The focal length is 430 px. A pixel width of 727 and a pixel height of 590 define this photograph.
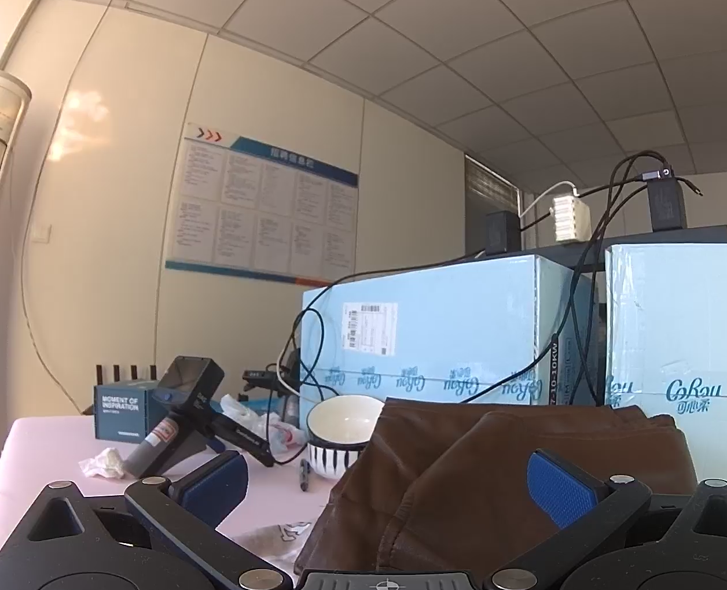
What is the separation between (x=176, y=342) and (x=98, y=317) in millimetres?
402

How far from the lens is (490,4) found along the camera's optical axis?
1.798 metres

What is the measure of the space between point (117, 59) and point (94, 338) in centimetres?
139.8

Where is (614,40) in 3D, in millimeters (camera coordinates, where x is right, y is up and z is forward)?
(1360, 1500, 1820)

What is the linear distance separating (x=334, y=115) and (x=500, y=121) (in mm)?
1270

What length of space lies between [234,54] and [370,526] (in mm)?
2600

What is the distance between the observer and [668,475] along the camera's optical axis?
0.695 ft

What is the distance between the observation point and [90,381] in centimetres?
158.6

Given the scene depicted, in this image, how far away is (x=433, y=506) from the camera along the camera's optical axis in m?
0.223

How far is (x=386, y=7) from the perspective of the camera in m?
1.921

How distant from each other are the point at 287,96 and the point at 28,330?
190.1cm

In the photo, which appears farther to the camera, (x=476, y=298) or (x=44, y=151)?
(x=44, y=151)

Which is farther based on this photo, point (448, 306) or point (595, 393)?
point (448, 306)

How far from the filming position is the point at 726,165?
2704 mm

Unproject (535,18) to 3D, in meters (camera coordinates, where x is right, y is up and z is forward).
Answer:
(0.873, 1.519, 1.833)

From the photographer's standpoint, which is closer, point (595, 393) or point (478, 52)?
point (595, 393)

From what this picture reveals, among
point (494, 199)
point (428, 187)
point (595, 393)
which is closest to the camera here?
point (595, 393)

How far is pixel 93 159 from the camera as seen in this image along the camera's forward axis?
1654mm

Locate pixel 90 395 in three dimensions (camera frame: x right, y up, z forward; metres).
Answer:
(-1.200, -0.395, 1.578)

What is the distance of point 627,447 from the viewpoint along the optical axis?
0.783 ft

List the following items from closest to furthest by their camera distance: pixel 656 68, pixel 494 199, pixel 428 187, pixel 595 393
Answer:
pixel 595 393
pixel 656 68
pixel 428 187
pixel 494 199

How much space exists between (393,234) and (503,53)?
141.5cm

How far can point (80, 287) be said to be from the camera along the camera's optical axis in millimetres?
1600
